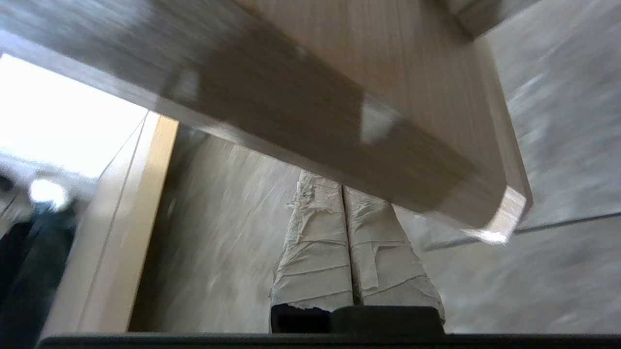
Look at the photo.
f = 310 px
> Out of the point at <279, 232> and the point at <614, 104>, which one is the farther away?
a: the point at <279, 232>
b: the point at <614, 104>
a
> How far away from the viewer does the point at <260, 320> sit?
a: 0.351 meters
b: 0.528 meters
a
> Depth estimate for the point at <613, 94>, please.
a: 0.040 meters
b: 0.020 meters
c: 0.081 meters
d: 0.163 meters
d
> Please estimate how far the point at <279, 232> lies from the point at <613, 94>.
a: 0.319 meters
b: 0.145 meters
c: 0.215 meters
a
